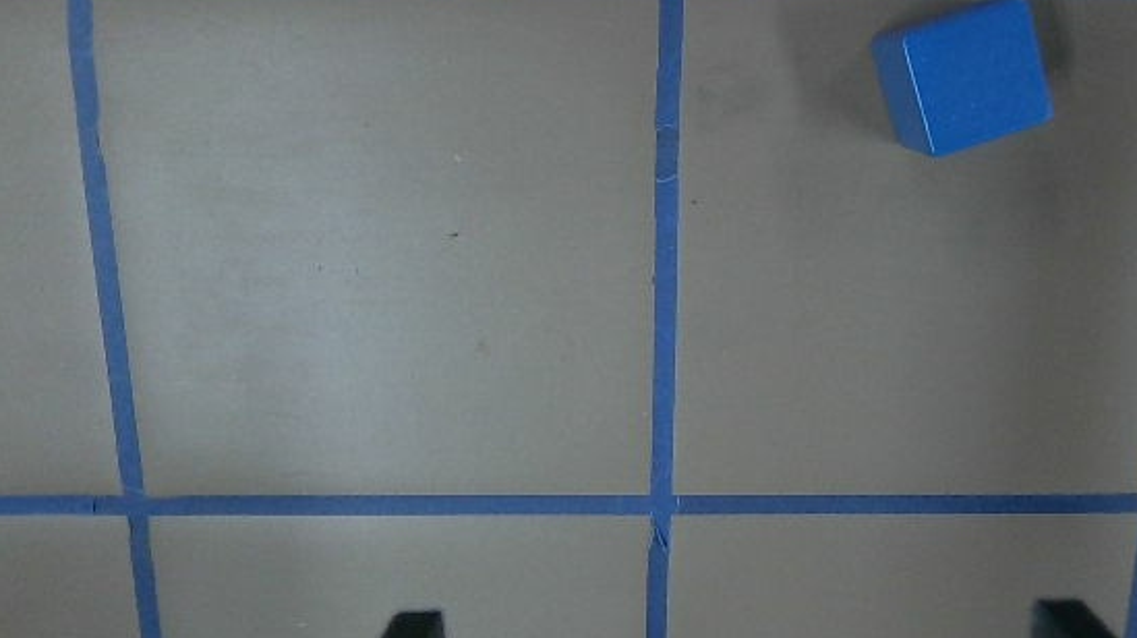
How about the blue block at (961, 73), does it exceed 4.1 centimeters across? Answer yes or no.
yes
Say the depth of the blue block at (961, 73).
36.5 centimeters
